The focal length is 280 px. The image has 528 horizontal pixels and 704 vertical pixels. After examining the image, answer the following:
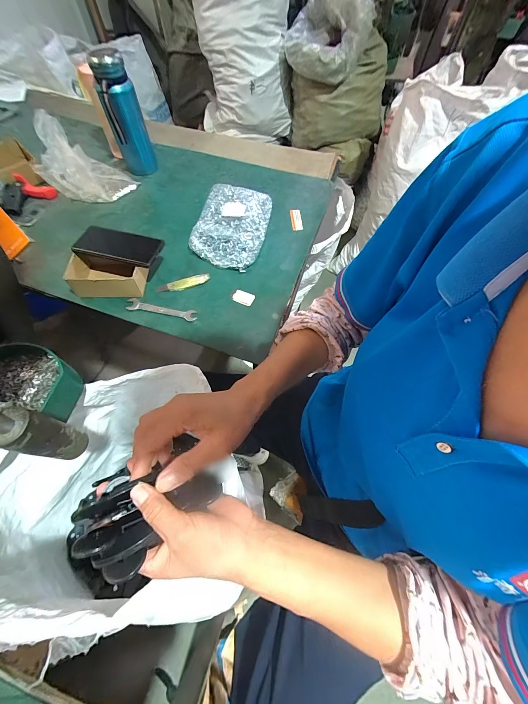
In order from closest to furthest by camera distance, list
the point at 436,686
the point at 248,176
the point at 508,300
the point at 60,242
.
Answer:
the point at 508,300
the point at 436,686
the point at 60,242
the point at 248,176

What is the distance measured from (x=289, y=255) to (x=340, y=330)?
349mm

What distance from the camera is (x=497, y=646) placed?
8.11 inches

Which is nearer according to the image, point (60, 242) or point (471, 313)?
point (471, 313)

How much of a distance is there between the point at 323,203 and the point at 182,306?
47.4 centimetres

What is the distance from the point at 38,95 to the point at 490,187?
1038mm

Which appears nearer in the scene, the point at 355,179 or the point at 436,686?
the point at 436,686

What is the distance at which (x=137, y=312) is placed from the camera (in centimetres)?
52.7

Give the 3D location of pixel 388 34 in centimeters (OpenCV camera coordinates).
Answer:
(42.1, -107.5, 94.9)

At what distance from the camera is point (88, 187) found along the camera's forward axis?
641mm

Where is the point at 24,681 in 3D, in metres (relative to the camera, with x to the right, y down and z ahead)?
(-0.244, 0.336, 0.286)

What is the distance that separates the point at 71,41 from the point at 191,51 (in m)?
1.015

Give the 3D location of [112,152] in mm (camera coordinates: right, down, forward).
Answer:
(-397, -522, 733)

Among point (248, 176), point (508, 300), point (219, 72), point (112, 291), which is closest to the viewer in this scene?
point (508, 300)

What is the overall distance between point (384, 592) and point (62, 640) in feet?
0.981

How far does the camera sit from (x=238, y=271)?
2.011ft

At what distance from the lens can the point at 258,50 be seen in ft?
3.830

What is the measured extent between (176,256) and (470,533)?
0.646 metres

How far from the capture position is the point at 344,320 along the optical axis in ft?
1.185

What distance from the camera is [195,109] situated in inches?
81.98

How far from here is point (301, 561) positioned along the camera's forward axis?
24.8cm

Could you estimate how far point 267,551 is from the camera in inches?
9.60

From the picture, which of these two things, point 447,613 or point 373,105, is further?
point 373,105
